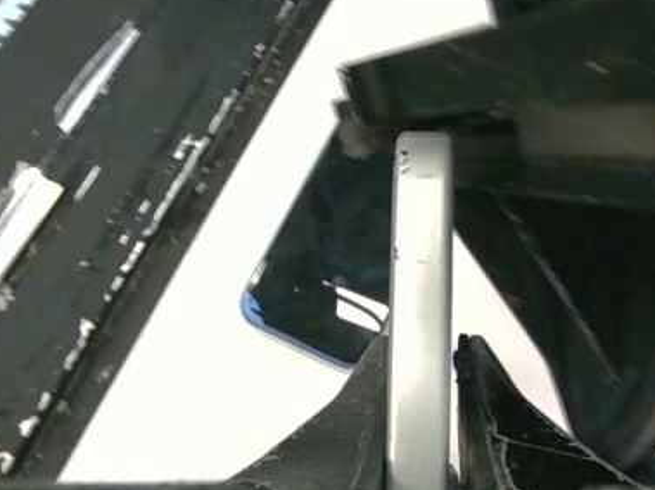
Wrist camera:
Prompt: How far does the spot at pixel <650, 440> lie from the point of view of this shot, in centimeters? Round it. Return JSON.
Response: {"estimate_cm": 14}

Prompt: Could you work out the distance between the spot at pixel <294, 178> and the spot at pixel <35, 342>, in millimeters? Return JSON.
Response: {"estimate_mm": 148}

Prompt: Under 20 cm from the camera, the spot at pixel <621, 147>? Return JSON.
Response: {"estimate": true}

